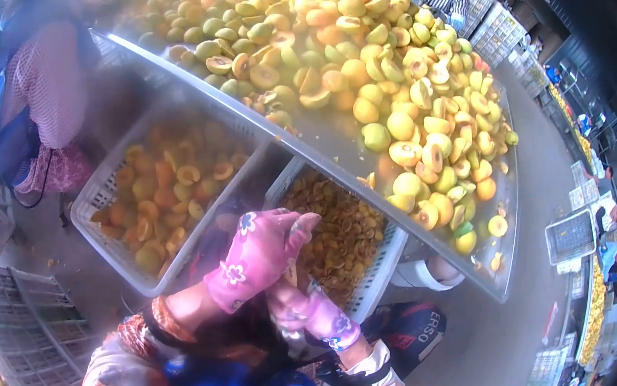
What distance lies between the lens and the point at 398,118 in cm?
47.4

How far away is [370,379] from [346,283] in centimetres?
37.5

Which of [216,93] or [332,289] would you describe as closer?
[216,93]

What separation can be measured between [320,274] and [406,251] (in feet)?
0.789

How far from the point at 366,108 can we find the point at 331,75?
4.00 inches

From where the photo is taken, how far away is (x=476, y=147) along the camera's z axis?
21.30 inches

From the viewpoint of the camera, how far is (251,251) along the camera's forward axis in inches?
9.64

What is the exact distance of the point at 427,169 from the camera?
44.0cm

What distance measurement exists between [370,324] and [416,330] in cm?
11.6

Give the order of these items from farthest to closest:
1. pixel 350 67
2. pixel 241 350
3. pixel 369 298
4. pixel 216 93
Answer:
pixel 369 298 > pixel 350 67 > pixel 216 93 > pixel 241 350

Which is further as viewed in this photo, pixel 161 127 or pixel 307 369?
pixel 161 127

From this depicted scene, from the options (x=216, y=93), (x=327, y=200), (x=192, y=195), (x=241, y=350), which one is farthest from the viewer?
(x=327, y=200)

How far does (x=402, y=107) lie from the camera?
0.477 meters

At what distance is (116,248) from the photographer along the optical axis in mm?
493

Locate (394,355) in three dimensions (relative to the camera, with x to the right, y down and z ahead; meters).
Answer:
(0.151, 0.275, 0.320)

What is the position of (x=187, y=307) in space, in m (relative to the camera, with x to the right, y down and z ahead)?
(-0.137, 0.134, 0.228)

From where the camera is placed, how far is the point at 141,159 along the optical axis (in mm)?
552

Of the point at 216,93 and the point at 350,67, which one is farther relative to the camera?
the point at 350,67

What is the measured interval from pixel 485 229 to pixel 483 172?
15.6 centimetres

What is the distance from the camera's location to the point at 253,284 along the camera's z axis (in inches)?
9.55

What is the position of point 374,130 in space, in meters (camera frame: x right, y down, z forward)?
(0.138, -0.130, 0.476)

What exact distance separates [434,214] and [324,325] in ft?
0.994

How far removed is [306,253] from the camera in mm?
636
